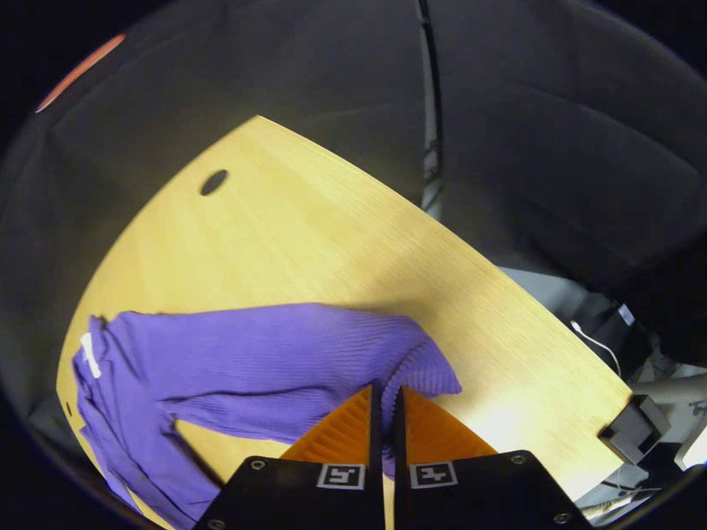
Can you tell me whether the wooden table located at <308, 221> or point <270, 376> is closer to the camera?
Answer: Point <270, 376> is closer to the camera.
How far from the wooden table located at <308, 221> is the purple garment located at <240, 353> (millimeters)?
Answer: It's about 156 mm.
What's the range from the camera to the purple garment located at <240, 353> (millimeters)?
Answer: Maybe 211 mm.
